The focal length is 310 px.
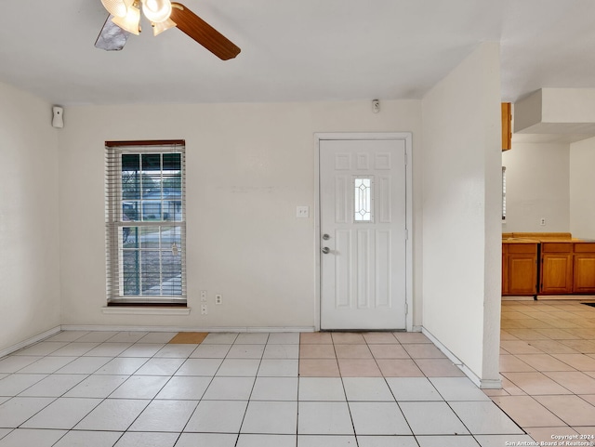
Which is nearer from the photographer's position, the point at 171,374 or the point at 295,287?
the point at 171,374

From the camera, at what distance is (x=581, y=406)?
1994 mm

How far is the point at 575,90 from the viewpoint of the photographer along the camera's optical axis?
3145mm

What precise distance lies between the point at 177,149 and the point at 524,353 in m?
3.87

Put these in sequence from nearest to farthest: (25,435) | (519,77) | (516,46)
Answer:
(25,435) → (516,46) → (519,77)

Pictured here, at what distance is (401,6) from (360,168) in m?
1.62

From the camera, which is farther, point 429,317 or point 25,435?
point 429,317

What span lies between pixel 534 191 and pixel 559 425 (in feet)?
13.5

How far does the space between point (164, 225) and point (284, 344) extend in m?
1.77

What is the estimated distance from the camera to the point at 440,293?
2879mm

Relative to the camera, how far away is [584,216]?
473 centimetres

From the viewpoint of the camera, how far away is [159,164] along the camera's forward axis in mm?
3398

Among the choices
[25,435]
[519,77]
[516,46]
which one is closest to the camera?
[25,435]

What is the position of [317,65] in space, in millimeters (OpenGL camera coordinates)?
(158, 1252, -2484)

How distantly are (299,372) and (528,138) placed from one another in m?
4.75

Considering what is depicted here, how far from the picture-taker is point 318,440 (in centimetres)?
172

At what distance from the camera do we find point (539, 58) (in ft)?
8.02

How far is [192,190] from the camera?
10.9ft

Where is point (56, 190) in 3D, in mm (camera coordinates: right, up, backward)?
(-2561, 355, -3330)

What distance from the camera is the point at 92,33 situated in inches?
80.7

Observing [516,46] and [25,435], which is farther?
[516,46]

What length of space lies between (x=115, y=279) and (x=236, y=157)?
1.89 m

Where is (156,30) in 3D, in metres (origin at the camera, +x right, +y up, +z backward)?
(-0.71, 0.98, -1.59)
